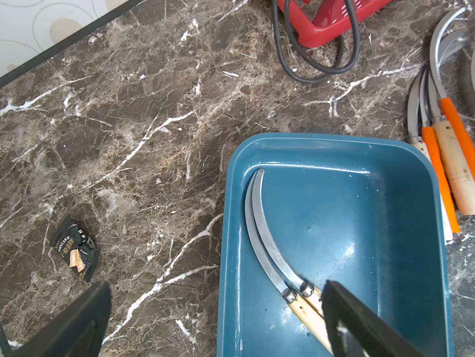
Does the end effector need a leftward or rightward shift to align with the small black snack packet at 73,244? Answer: left
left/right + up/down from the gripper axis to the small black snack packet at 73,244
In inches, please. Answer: left: 7.8 and down: 5.2
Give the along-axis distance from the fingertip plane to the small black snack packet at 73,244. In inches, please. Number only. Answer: 6.3
